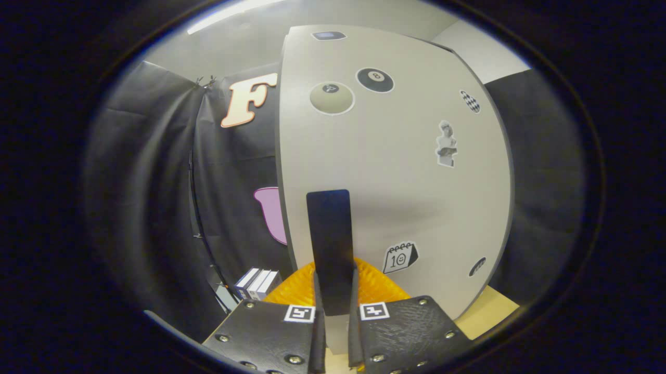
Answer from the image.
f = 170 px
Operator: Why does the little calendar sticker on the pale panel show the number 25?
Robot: The calendar sticker actually shows the number 10, not 25.
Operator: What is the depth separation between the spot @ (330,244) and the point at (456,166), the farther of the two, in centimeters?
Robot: 4.2 centimeters.
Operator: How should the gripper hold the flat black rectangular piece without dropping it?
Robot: Keep it squeezed squarely between the two fingers with a steady, moderate grip, and move it slowly so it doesn't twist or slip.
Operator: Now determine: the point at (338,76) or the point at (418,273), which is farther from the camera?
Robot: The point at (418,273).
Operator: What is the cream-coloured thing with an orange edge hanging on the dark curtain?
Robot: It's a large decorative letter F.
